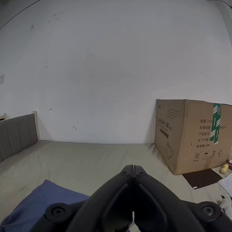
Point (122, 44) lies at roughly 106.1 centimetres from the camera.
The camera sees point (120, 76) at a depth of 111.7 centimetres.
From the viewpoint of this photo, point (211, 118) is 49.8 centimetres away.
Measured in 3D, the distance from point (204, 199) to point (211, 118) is 48.3 centimetres.
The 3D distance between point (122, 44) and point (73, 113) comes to 95.3 centimetres.
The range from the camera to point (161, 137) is 93.7 centimetres.
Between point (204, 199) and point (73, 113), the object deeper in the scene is point (73, 113).
